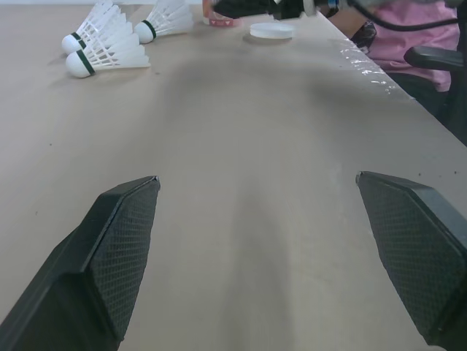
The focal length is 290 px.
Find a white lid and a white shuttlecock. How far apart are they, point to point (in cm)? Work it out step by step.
White lid: at (270, 31), depth ≈ 41.7 cm
White shuttlecock: at (171, 17), depth ≈ 39.3 cm
Gap in the image plane ≈ 14.0 cm
Depth gap = 41.7 − 39.3 = 2.4 cm
Distance = √(gap in the image plane² + depth gap²) = √(14.0² + 2.4²) = 14.2 cm
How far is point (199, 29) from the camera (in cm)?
44.9
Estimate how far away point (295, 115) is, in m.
0.252
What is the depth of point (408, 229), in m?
0.072
